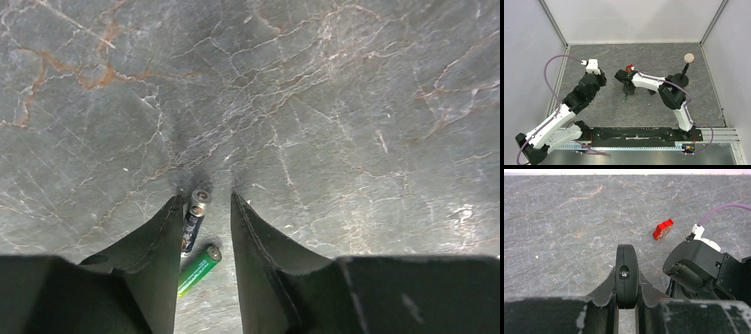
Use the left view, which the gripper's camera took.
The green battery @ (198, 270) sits 0.05 m from the gripper's fingertips.
